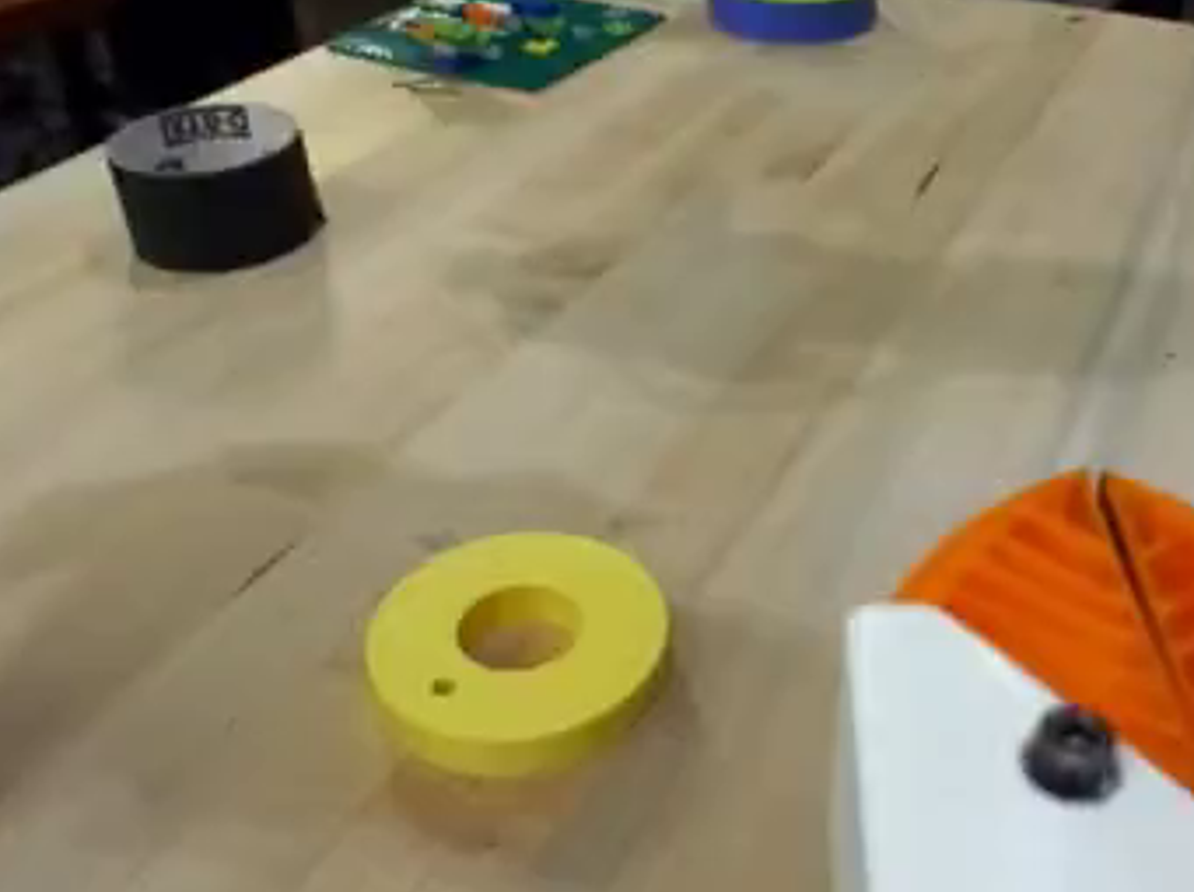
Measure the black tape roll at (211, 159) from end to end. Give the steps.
Actual size ≈ 8.3 cm
Opposite edges: (123, 213), (305, 161)
Size in pixels = sqrt((305 - 123)^2 + (213 - 161)^2) = 189 px
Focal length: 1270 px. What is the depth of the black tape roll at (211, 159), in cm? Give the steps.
Distance from the camera = focal length * actual size / size in pixels = 1270 * 8.3 / 189 = 55.8 cm
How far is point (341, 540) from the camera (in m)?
0.440
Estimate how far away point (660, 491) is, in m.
0.465
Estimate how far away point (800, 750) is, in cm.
36.8
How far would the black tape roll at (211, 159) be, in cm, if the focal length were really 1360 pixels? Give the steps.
Distance from the camera = focal length * actual size / size in pixels = 1360 * 8.3 / 189 = 59.7 cm
